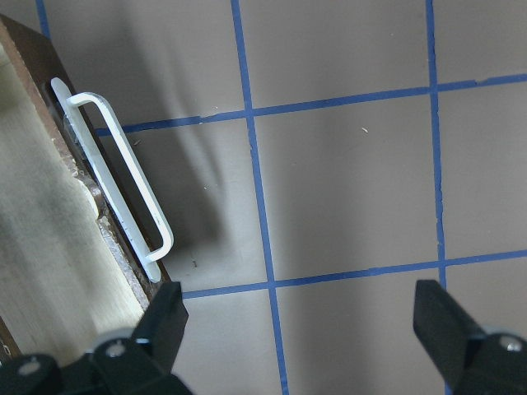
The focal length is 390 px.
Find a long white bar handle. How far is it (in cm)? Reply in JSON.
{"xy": [70, 103], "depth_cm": 33.8}
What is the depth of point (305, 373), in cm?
56.5
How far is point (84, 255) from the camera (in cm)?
39.4
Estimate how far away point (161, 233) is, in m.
0.365
